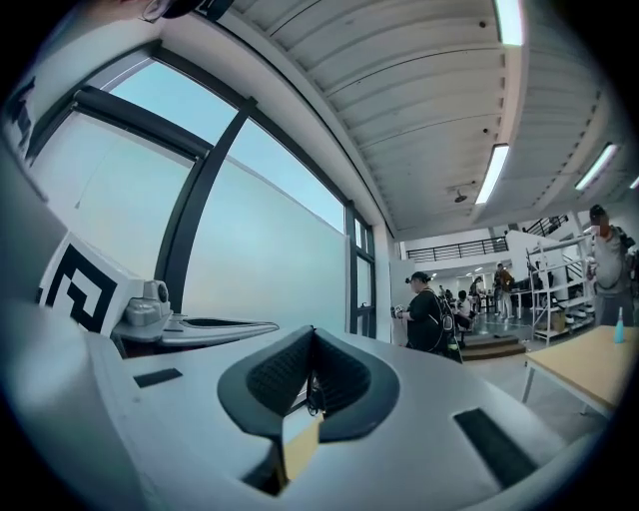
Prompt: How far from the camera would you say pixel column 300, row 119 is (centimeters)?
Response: approx. 103.2 cm

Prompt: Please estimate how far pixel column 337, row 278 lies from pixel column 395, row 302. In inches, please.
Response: approx. 50.9 in

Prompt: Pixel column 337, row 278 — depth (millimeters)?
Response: approx. 1643 mm

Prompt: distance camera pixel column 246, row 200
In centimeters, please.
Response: approx. 85.7 cm

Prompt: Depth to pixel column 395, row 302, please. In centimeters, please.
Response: approx. 219.9 cm

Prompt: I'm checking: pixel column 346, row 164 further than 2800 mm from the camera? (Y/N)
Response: N

